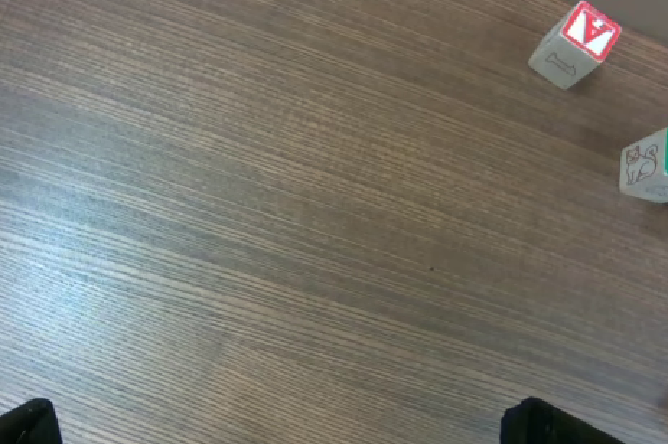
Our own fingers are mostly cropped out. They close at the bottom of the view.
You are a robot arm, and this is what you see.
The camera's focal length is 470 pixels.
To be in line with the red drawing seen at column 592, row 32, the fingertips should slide 0.17 metres to the right.
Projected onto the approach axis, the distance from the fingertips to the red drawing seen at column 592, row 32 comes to 0.23 metres.
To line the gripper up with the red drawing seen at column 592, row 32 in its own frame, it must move 0.07 metres up.
